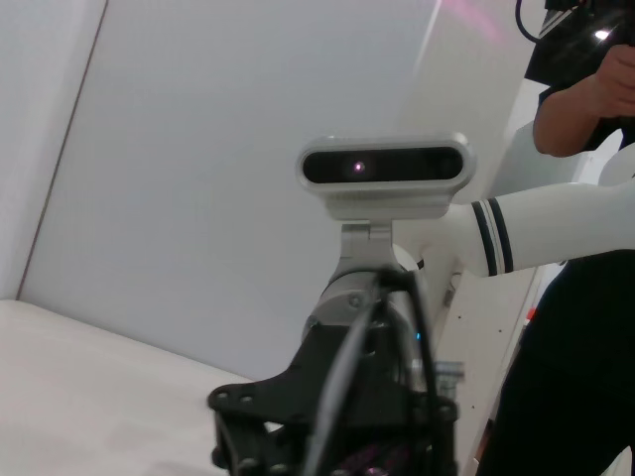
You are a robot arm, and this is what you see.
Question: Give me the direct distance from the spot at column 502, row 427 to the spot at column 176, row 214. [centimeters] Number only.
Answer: 64.1

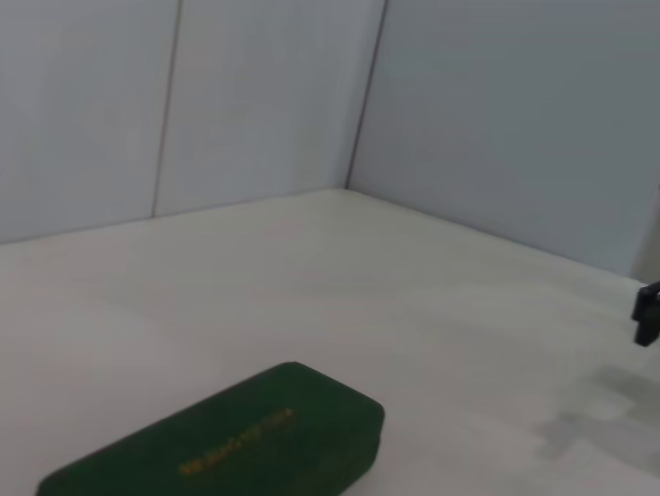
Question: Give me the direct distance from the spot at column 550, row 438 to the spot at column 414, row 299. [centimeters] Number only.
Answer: 20.8

